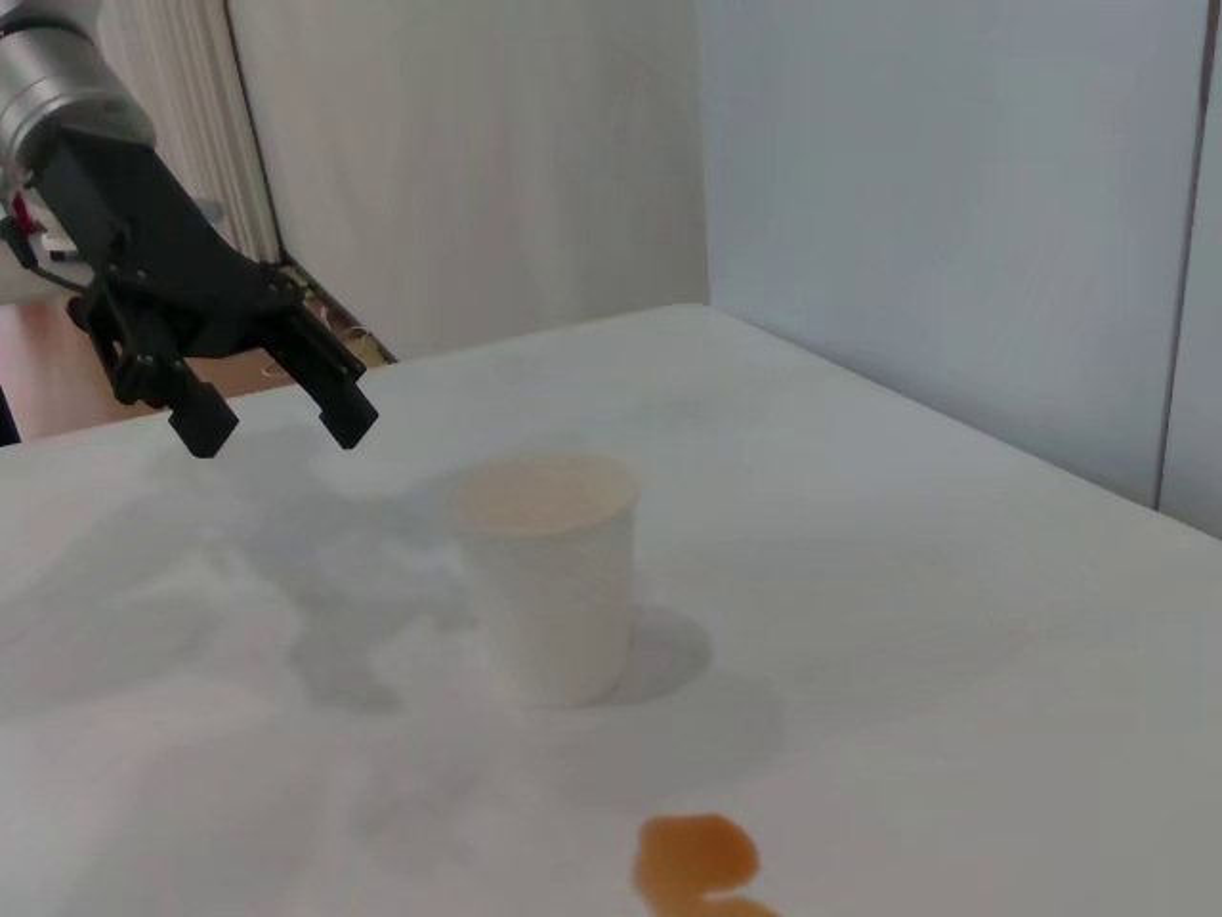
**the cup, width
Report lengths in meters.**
0.06

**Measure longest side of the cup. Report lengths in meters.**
0.10

